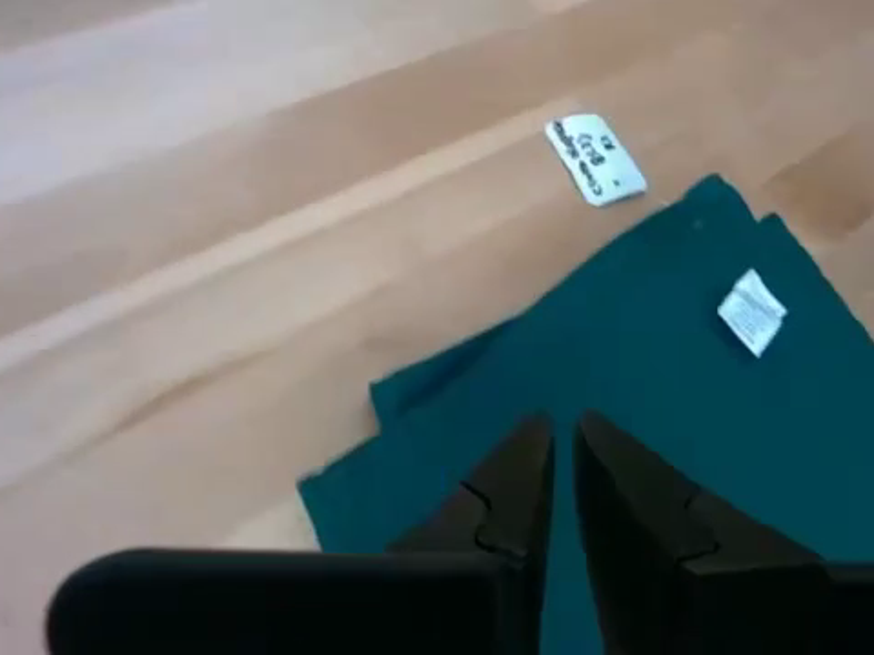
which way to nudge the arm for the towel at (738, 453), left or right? Right.
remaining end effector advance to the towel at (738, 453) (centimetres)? 11.2cm.
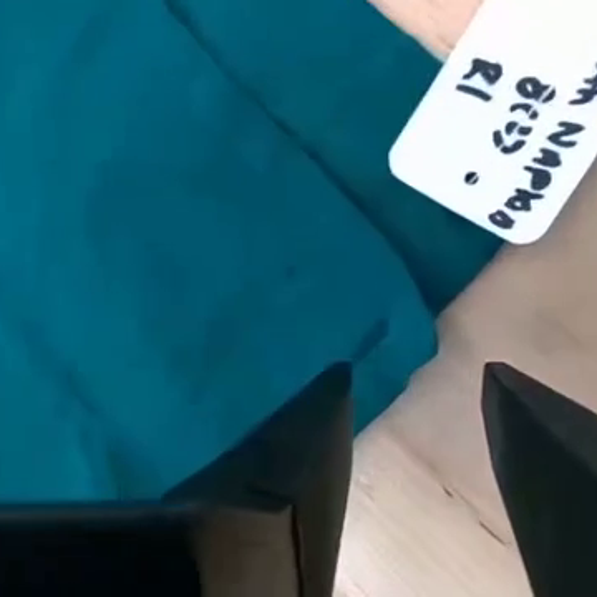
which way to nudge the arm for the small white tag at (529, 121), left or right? Right.
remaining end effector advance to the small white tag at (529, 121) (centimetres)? 1.8cm.
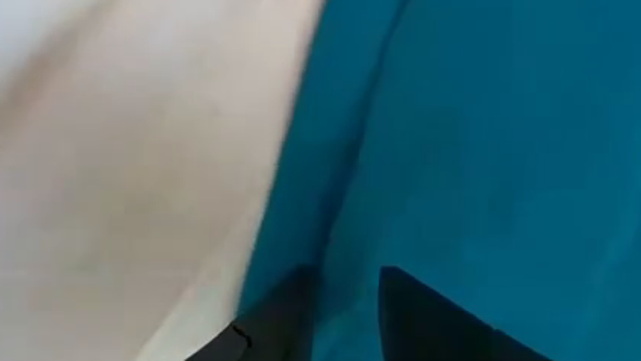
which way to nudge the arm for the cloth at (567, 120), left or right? Right.
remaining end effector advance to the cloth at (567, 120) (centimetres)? 5.3cm.
